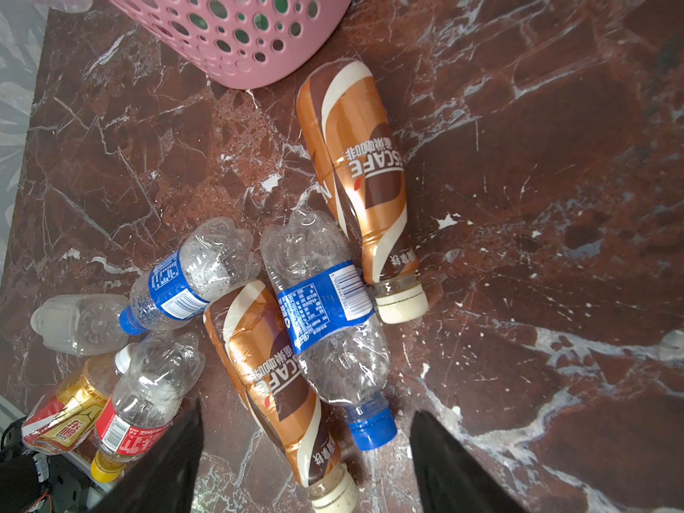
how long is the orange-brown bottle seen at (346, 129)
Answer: 0.163 m
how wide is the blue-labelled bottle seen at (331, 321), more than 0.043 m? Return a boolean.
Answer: True
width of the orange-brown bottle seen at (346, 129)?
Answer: 0.051 m
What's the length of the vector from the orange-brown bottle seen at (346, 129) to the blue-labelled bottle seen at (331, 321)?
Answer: 0.117 m
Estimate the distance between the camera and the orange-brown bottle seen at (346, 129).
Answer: 0.181 m
